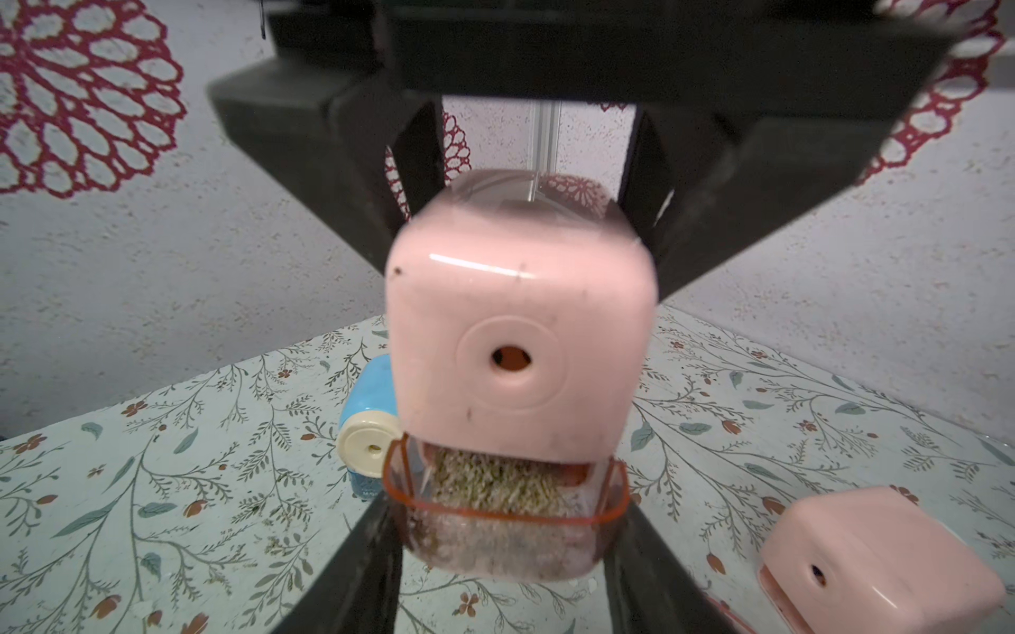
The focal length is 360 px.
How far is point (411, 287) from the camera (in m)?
0.062
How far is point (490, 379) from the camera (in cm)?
6.6
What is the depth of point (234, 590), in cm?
21.0
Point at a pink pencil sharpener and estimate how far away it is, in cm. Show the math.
Position in the image: (519, 276)
Endpoints: (386, 295), (650, 331)
Size in pixels = √((650 − 386)² + (331 − 295)²) = 266 px
Physical size ≈ 4.8 cm
Distance from the camera = focal length × physical size / size in pixels = 360 × 4.8 / 266 = 6.5 cm
